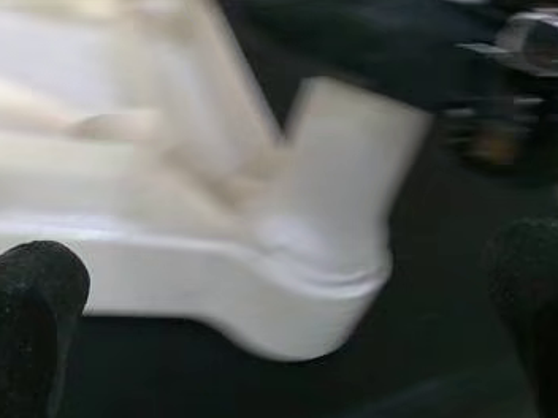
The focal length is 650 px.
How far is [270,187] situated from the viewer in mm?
257

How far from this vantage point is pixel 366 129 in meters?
0.21

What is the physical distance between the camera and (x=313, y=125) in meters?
0.23

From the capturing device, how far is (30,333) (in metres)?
0.07

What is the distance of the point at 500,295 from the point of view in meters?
0.10

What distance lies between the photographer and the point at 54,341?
0.08m

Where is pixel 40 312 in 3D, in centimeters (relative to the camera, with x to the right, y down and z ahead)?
(-2.9, 1.3, 7.8)

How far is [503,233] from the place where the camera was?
0.348 ft

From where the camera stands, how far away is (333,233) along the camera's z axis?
0.826 feet

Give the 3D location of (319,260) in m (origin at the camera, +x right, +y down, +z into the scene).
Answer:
(0.016, 0.020, 0.258)

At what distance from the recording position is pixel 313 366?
0.28 m

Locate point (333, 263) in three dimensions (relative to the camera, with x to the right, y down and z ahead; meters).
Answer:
(0.021, 0.022, 0.259)
